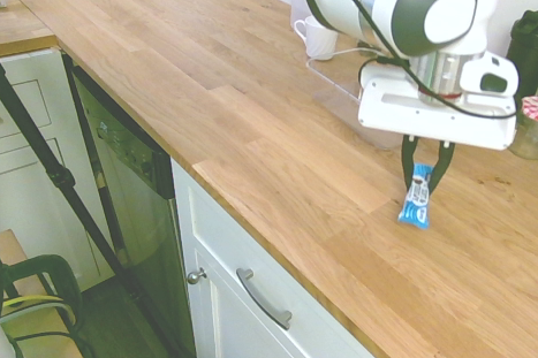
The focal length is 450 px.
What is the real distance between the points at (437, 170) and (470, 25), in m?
0.220
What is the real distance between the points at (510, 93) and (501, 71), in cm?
2.8
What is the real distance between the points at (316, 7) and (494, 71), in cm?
21.7
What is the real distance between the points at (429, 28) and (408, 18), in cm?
2.5
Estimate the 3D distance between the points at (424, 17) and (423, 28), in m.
0.010
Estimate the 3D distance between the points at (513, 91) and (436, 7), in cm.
16.1
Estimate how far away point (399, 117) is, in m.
0.588
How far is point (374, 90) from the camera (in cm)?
57.9
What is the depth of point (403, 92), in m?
0.569
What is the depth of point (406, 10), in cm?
41.4
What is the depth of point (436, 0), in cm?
41.3
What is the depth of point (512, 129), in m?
0.548
